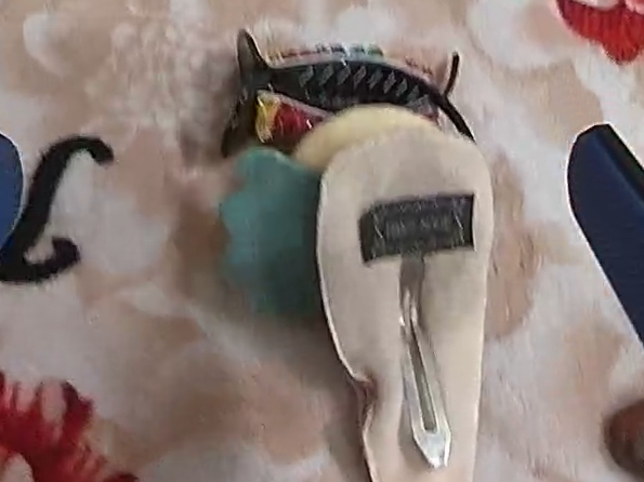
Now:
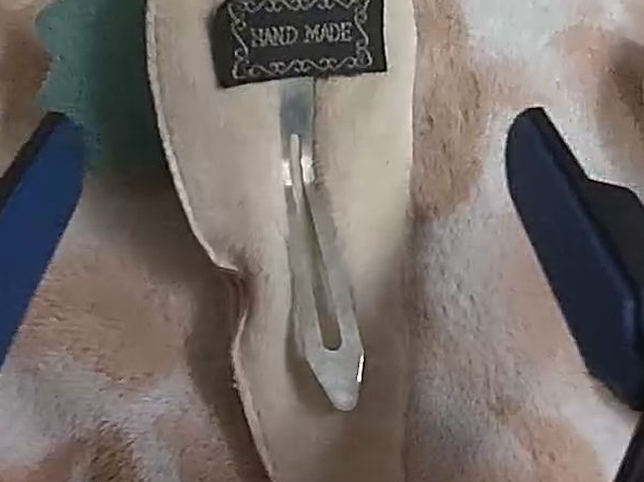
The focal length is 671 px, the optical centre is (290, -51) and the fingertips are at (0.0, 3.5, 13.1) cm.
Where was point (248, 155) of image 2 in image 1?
[379, 307]
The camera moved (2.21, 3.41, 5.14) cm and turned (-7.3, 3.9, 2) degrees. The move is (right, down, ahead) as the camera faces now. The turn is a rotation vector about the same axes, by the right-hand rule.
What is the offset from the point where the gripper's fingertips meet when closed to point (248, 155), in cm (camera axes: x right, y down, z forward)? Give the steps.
Match in image 1: (379, 307)
Lens distortion: too large to triangulate
Estimated depth ≈ 11.2 cm
Right of the camera ≈ -0.7 cm
Down from the camera ≈ 3.6 cm
Offset = (right, down, depth) - fingertips = (-0.7, 3.6, 11.2) - (0.0, 3.5, 13.1) = (-0.7, 0.1, -1.9) cm
Would closing now pinch that exact spot? yes
